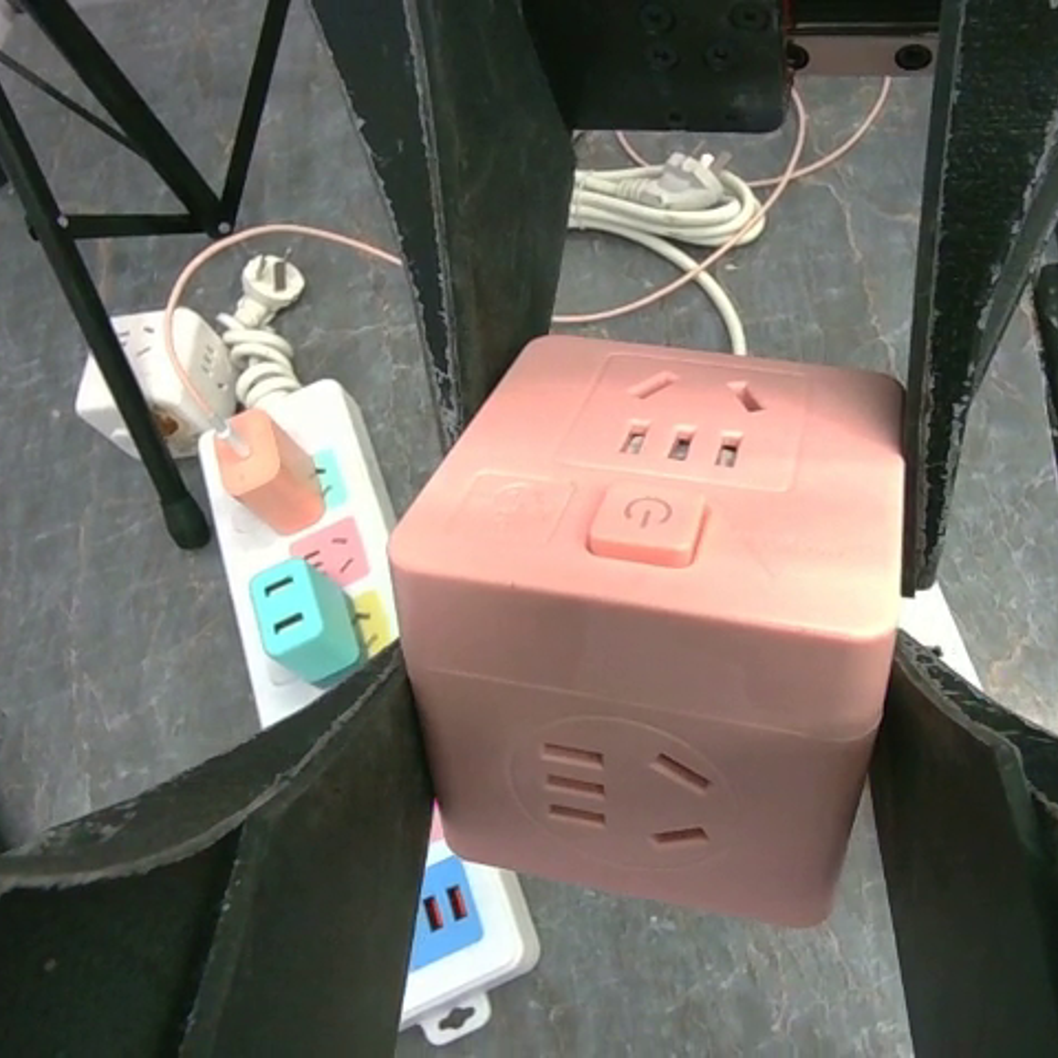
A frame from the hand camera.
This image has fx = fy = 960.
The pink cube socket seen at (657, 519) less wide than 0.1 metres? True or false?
True.

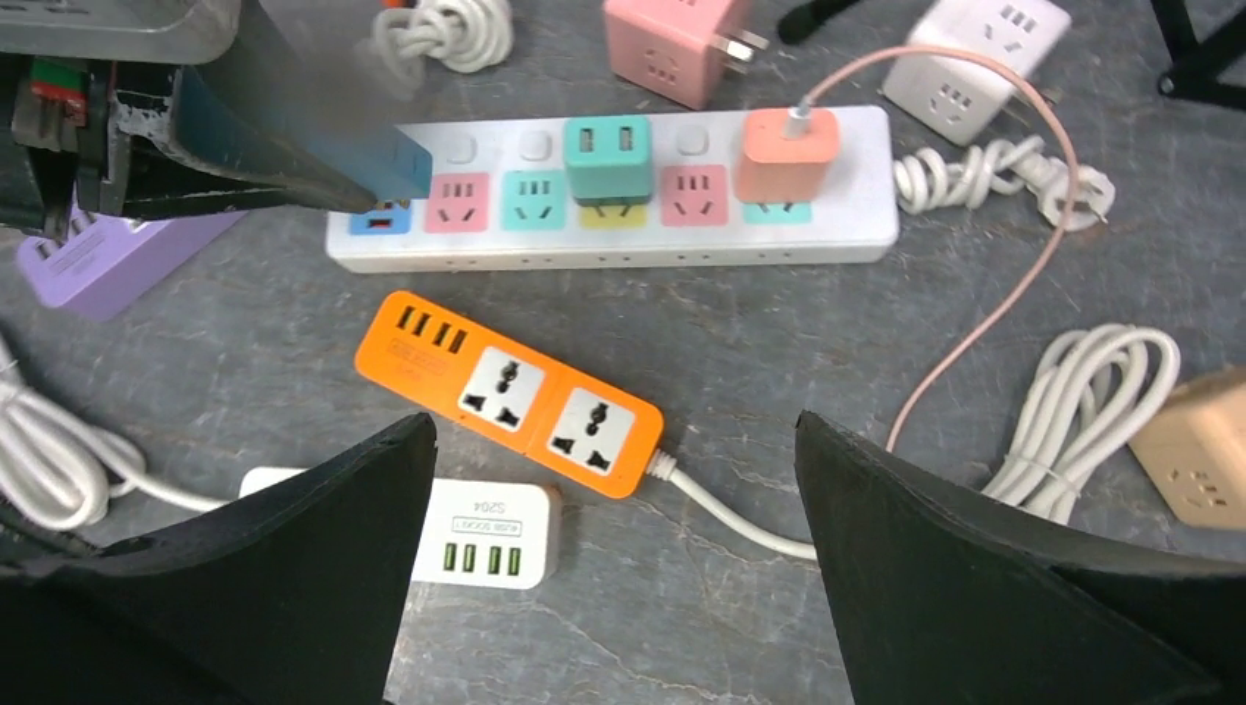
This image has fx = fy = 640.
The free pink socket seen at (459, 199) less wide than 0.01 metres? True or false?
False.

